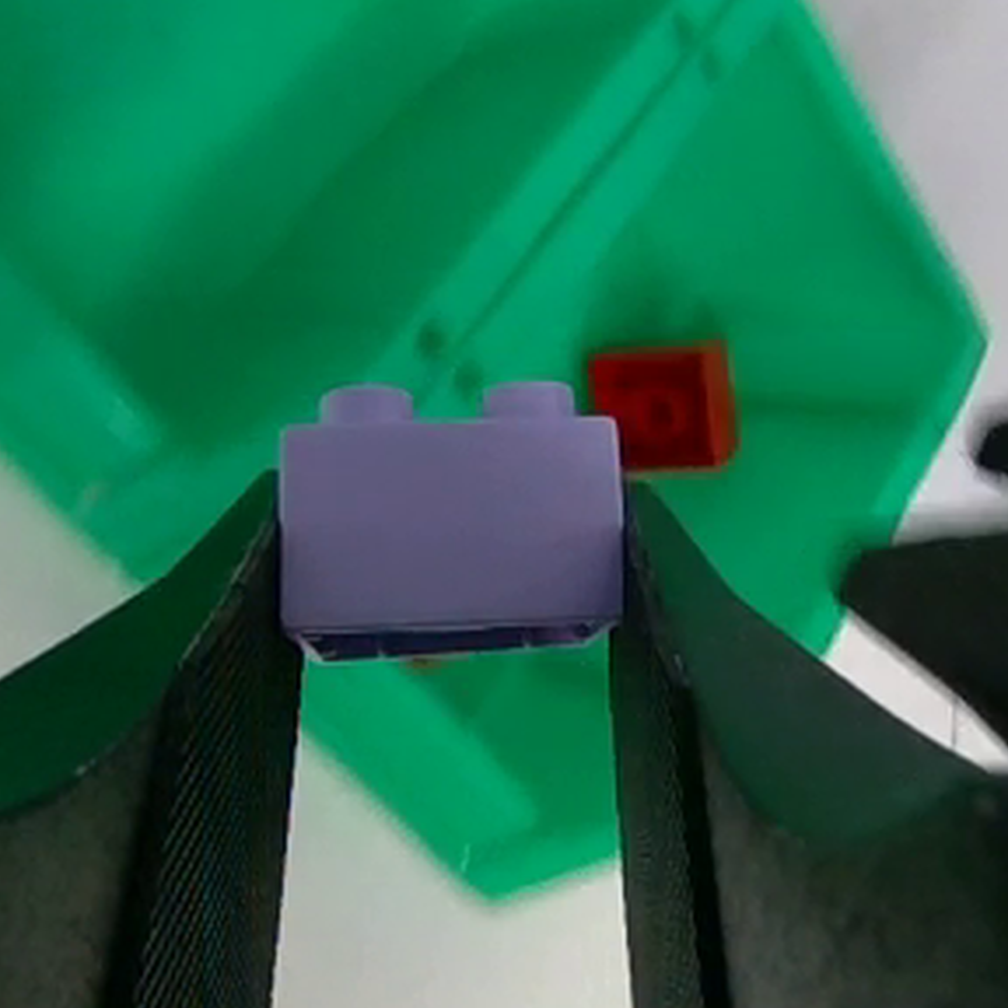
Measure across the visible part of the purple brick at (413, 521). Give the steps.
Actual span ≈ 3.2 cm
Edge pixels: (281, 521), (624, 521)
Span in the image = 624 - 281 = 343 px
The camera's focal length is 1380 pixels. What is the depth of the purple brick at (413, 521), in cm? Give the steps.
Distance from the camera = focal length * actual span / span in the image = 1380 * 3.2 / 343 = 12.9 cm
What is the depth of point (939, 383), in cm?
33.6
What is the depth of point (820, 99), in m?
0.305
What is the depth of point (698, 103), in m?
0.280
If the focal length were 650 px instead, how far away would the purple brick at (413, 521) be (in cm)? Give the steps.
Distance from the camera = focal length * actual span / span in the image = 650 * 3.2 / 343 = 6.1 cm
